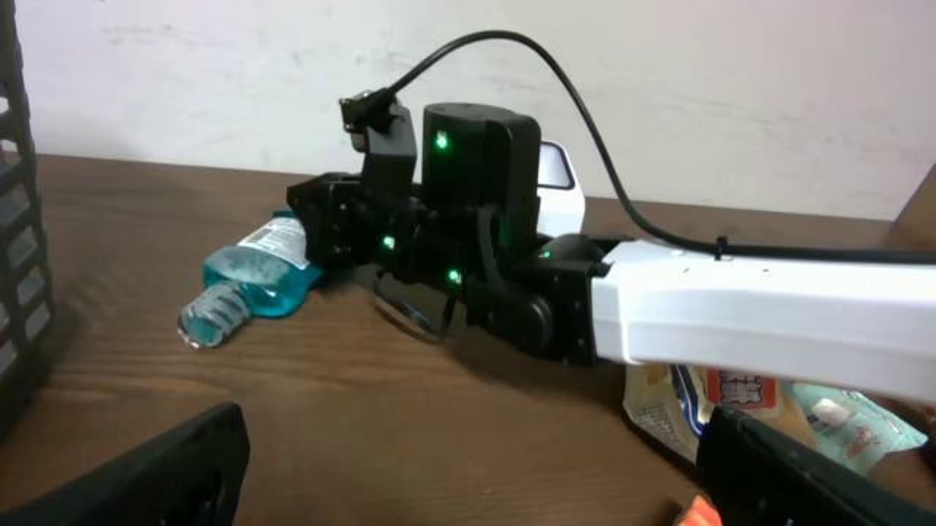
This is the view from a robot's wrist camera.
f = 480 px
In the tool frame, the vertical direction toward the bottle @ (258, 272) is down.
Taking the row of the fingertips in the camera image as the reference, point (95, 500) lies below it.
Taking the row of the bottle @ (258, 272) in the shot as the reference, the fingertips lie below it.
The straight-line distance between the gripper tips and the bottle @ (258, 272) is 300 mm.
